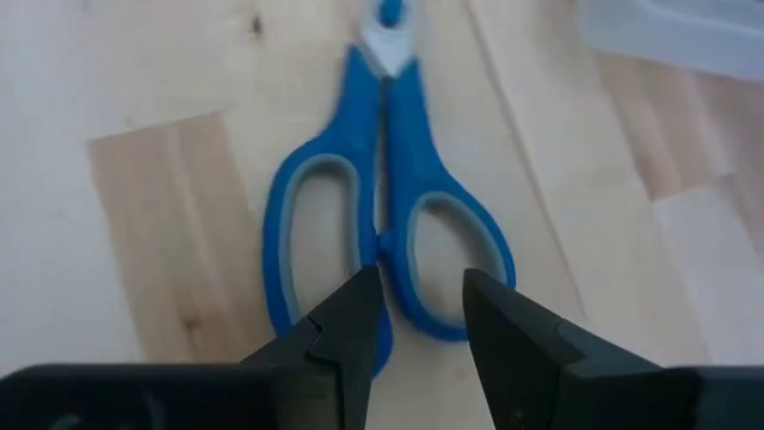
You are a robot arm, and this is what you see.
Operator: Which way to the scissors from the tool tip, left or right?
[A] right
[B] left
Robot: B
Operator: how far ahead along the gripper direction is the scissors
[A] 1.5 cm
[B] 0.4 cm
[C] 3.1 cm
[D] 0.8 cm
Robot: C
Operator: Up-down offset from the TCP line to the scissors, per the wrist camera?
[A] 5.0 cm down
[B] 5.0 cm up
Robot: B
